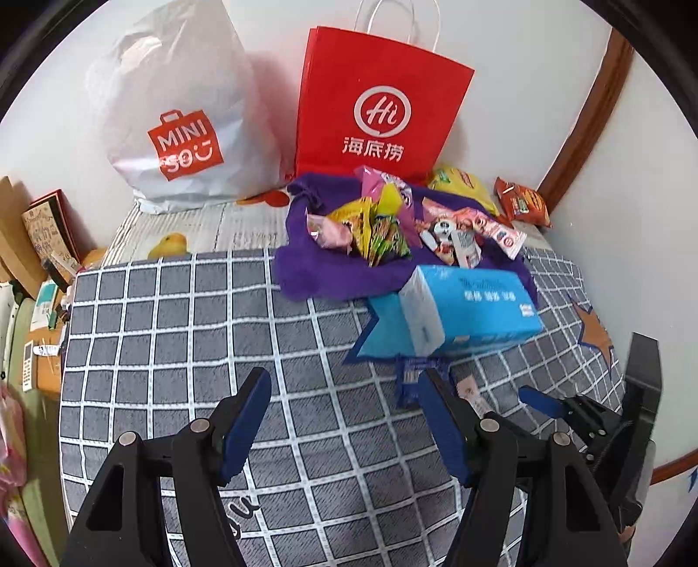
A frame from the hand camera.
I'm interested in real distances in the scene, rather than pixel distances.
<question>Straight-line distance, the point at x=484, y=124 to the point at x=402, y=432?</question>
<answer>59.6 cm</answer>
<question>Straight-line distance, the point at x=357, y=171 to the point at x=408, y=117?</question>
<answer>12.8 cm</answer>
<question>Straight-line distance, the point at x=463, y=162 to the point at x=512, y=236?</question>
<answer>32.2 cm</answer>
